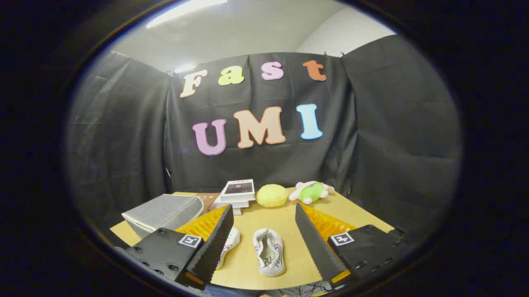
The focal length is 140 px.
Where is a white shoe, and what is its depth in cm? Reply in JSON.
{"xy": [267, 240], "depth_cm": 34.6}
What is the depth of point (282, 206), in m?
0.683
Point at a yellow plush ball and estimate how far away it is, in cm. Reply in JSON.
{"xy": [272, 195], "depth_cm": 65.4}
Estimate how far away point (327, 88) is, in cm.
102.4
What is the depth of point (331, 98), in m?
1.017
